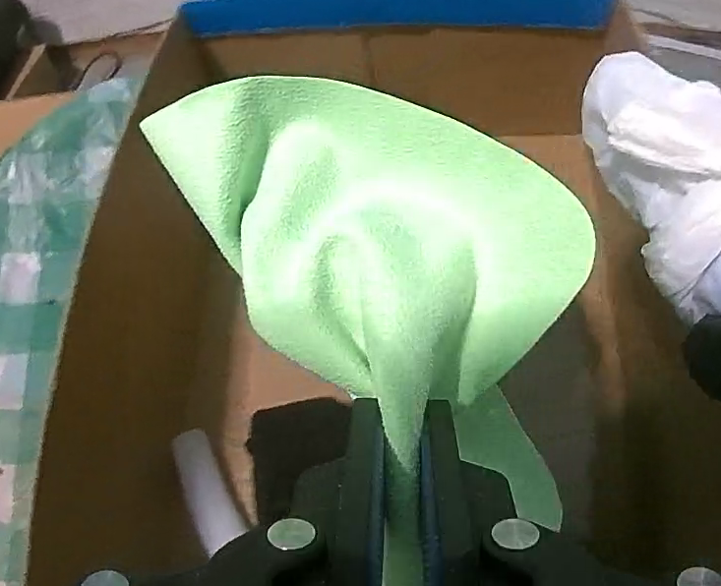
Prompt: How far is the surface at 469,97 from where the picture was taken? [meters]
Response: 0.324

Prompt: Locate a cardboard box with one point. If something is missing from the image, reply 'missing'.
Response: 162,285

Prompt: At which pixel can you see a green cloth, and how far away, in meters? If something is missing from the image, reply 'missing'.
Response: 387,245, 0.126 meters

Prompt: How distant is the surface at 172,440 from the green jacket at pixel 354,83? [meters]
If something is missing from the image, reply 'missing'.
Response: missing

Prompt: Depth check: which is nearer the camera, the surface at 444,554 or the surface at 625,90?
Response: surface at 444,554

